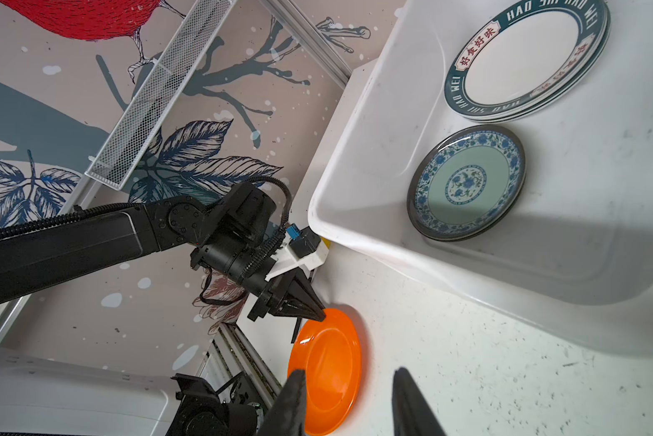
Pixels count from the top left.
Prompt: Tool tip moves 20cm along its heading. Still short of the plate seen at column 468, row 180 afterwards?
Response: yes

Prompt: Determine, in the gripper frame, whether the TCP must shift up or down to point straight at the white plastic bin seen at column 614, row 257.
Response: down

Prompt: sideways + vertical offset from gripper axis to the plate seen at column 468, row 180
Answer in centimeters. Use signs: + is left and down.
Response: -16, 3

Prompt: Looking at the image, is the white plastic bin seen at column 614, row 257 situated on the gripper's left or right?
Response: right

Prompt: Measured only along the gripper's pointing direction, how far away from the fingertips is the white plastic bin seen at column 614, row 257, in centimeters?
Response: 13

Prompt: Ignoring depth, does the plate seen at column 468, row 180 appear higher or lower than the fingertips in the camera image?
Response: higher

